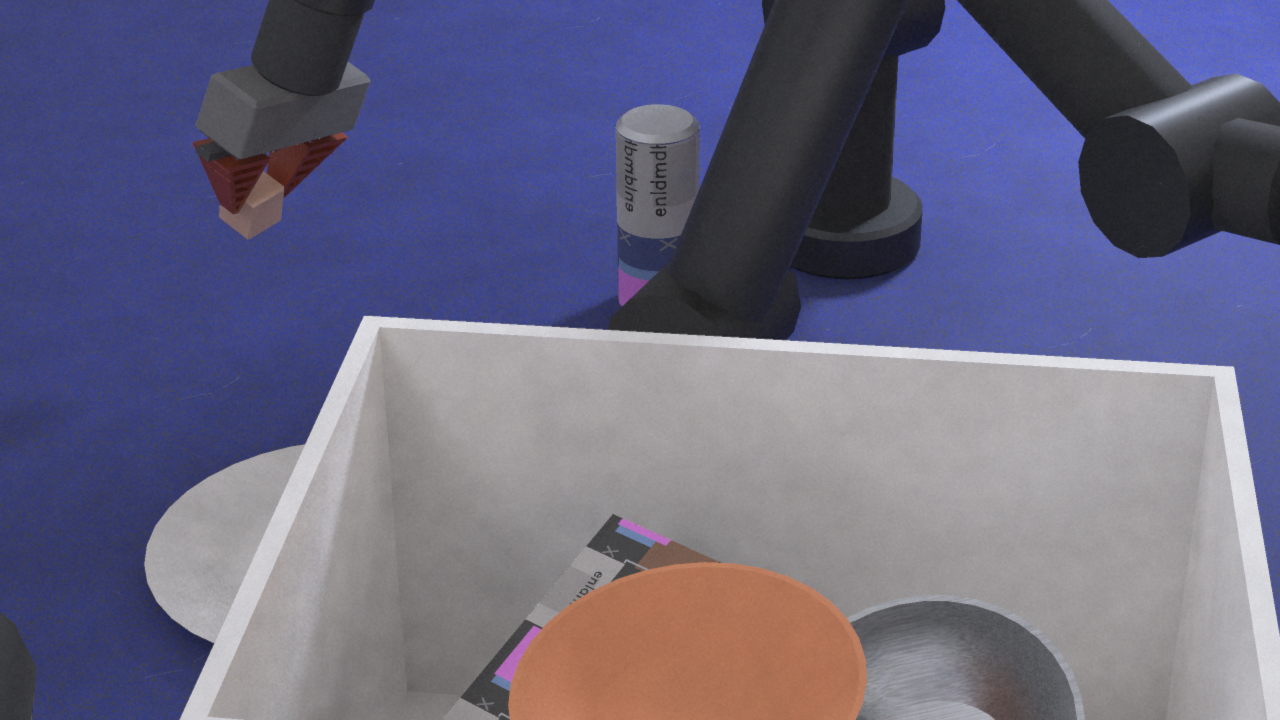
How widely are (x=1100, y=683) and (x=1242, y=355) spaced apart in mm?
410

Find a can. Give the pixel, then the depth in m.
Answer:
[653,189], 1.470 m

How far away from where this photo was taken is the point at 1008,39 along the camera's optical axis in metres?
1.338

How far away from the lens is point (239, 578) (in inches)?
50.38

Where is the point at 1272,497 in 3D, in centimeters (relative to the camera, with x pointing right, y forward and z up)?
(36.5, 134.5, -7.9)

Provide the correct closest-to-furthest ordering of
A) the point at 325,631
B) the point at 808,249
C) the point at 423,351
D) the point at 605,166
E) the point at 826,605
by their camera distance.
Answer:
the point at 826,605 < the point at 325,631 < the point at 423,351 < the point at 808,249 < the point at 605,166

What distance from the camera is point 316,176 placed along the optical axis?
170.7cm

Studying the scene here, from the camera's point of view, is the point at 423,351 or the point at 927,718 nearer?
the point at 927,718

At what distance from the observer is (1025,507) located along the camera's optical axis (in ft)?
3.578

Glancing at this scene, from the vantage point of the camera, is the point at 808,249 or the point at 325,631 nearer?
the point at 325,631

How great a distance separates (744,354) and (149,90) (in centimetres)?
90.9

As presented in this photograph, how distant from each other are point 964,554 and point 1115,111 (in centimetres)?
30.5

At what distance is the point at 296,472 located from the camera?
0.982 meters

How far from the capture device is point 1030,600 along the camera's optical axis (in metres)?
1.118

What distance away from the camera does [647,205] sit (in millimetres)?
1476

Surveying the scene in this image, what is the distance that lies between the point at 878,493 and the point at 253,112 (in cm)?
47.4

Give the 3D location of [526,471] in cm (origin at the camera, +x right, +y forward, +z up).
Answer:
(-5.4, 111.7, -5.3)

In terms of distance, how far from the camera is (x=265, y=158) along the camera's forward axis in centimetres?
140.4
